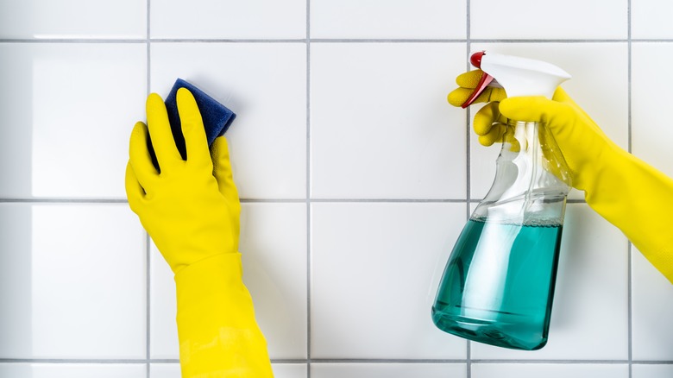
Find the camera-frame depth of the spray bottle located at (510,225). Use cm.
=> 66.0 cm
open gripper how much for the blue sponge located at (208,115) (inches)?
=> 2.8 in
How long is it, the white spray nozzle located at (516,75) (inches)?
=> 3.4 in
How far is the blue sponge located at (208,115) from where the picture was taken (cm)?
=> 71.6 cm
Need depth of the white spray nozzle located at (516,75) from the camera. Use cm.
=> 64.9 cm
